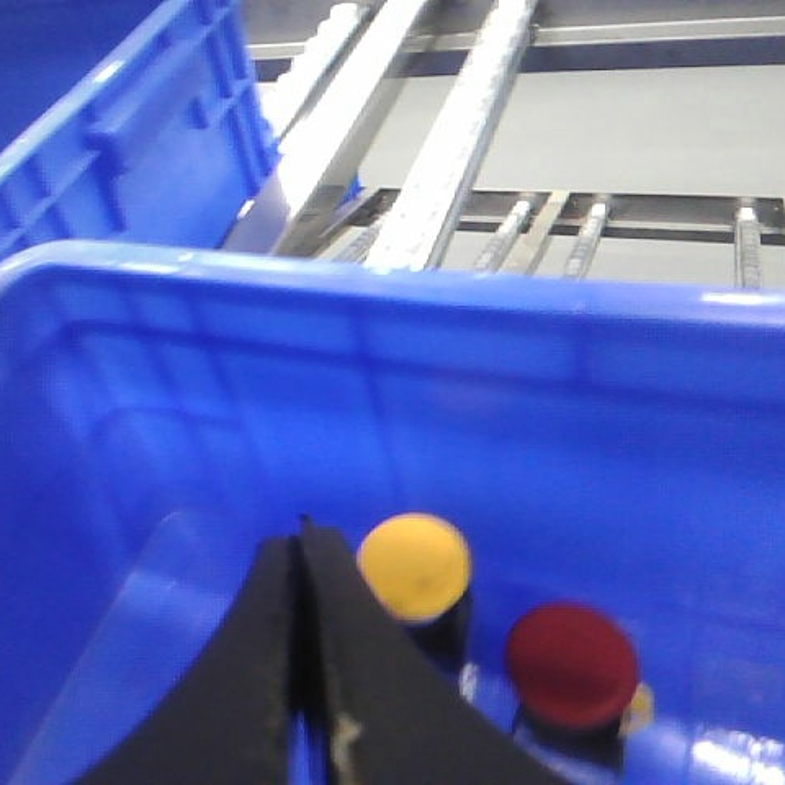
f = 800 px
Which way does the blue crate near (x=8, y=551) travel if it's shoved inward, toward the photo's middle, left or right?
right
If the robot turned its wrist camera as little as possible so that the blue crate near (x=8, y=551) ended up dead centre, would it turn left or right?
left
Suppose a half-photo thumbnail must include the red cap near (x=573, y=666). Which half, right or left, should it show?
right
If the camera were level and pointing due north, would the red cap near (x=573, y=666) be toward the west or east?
east
